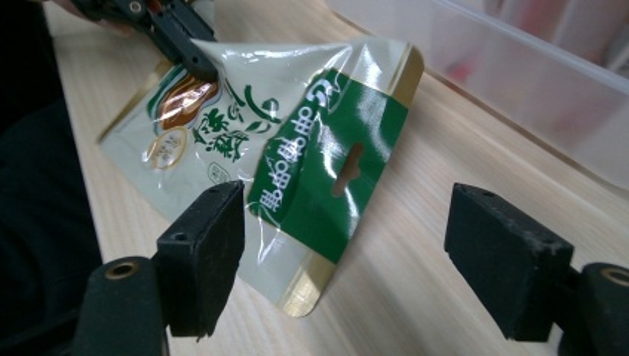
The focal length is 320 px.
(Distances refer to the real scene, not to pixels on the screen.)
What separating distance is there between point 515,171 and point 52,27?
41.4 centimetres

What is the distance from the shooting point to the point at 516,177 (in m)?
0.134

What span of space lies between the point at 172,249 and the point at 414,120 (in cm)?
13.0

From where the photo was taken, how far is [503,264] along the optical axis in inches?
2.81

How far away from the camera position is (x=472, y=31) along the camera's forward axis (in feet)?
0.384

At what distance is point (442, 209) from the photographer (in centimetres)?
13.5

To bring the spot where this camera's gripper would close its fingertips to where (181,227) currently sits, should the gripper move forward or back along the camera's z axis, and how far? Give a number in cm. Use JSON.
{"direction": "back", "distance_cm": 4.4}

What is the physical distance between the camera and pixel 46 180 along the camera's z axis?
0.284 metres

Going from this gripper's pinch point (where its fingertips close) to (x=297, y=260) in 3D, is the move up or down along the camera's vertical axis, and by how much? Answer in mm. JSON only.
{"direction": "down", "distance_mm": 29}

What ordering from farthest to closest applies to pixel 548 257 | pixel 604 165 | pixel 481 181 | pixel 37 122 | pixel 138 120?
1. pixel 37 122
2. pixel 138 120
3. pixel 481 181
4. pixel 604 165
5. pixel 548 257

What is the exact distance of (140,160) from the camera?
0.606ft

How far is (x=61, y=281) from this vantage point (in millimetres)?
227

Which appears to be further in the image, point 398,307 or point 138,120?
point 138,120

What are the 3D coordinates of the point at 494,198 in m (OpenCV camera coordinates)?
(0.047, 0.005, 0.083)

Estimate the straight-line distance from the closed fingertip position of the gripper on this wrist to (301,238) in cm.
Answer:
3.7

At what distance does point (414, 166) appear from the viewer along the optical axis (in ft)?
0.483

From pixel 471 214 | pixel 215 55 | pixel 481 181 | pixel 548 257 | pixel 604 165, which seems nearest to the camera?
pixel 548 257

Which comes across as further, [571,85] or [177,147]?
[177,147]

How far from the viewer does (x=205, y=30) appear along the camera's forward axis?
17.5 cm

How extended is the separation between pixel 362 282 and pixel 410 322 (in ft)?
0.073

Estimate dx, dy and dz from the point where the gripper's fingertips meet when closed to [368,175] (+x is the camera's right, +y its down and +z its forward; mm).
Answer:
(14, -7, 23)

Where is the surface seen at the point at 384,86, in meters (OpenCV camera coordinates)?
(0.029, -0.038, 0.134)

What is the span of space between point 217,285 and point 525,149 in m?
0.136

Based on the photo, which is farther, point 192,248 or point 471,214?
point 471,214

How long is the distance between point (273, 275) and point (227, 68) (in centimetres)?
10.2

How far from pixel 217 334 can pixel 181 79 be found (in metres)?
0.140

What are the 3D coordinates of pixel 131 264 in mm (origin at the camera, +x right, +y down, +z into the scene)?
(-36, 17, 64)
